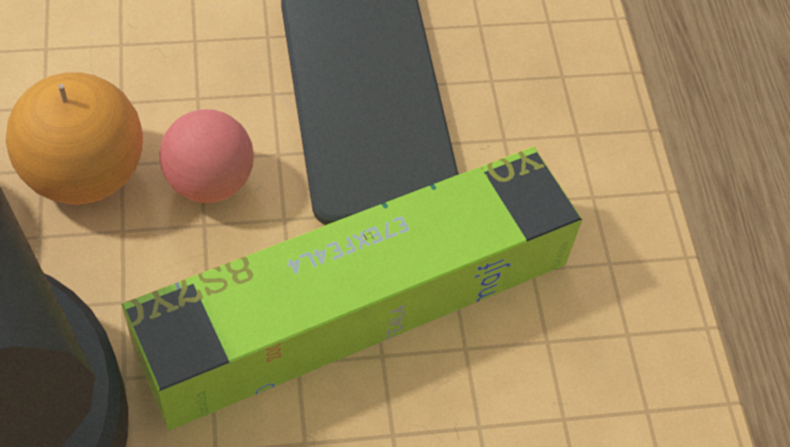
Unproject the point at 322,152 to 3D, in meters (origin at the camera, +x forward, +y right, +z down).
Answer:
(0.572, -0.034, -0.034)

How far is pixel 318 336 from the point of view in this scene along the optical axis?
49.4cm

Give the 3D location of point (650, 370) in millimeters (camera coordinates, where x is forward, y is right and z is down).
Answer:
(531, 113, 65)

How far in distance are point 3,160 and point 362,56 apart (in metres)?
0.181

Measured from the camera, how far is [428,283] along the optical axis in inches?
19.75

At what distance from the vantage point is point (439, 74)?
612mm

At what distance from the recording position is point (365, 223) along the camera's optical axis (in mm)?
513

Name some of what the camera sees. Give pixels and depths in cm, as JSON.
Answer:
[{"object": "ball", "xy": [206, 155], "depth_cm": 52.9}]

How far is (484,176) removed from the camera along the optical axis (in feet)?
1.739

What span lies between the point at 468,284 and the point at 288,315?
0.083m

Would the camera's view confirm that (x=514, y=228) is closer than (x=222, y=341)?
No

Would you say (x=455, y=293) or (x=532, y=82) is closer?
(x=455, y=293)

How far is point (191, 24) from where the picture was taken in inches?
24.37

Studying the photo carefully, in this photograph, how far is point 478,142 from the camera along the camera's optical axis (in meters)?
0.591

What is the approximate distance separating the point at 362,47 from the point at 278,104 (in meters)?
0.053

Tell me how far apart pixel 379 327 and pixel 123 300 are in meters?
0.116

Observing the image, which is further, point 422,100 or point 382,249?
point 422,100

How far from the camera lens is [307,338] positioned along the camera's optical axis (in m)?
0.491
